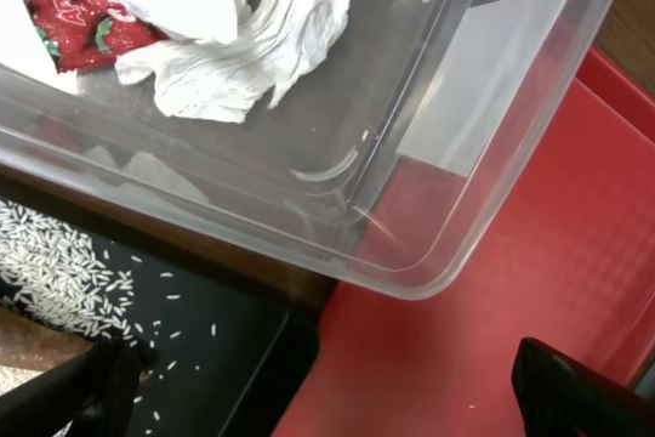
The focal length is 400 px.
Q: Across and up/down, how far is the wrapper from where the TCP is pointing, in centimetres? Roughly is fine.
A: left: 11 cm, up: 7 cm
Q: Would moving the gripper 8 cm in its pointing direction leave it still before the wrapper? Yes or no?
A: yes
